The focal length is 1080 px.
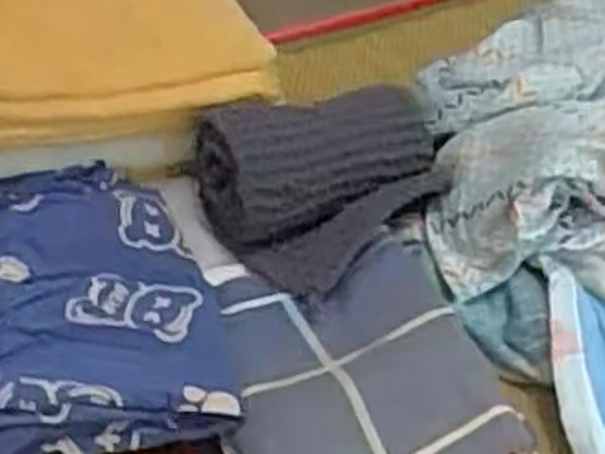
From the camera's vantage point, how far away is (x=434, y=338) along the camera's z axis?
0.79 metres

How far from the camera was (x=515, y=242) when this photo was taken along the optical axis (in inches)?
32.56

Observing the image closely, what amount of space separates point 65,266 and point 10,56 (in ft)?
0.56

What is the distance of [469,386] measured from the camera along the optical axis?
0.75 metres

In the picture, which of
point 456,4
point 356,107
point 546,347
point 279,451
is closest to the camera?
point 279,451

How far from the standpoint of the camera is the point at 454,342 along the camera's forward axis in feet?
2.56

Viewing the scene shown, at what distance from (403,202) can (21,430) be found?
351mm

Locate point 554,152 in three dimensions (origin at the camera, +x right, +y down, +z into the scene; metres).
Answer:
(0.188, -0.056, 0.812)

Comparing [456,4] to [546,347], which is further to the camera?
[456,4]

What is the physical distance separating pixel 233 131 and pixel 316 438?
0.27 metres

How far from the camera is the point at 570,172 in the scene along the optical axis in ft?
2.61

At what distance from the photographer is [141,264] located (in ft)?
2.79

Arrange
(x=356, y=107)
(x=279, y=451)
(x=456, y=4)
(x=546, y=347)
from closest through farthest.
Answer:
1. (x=279, y=451)
2. (x=546, y=347)
3. (x=356, y=107)
4. (x=456, y=4)

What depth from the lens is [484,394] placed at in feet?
2.44

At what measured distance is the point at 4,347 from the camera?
76.6 centimetres

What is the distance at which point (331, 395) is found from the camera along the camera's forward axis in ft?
2.47

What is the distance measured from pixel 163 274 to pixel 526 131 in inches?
12.17

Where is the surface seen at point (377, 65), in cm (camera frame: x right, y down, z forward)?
(8.5, -18.3, 122.6)

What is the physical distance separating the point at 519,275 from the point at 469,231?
0.05 meters

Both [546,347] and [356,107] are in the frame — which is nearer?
[546,347]

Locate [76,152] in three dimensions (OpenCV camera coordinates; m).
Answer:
(-0.182, -0.060, 0.864)

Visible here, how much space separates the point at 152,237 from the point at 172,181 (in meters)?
0.06

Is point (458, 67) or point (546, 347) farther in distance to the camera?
point (458, 67)
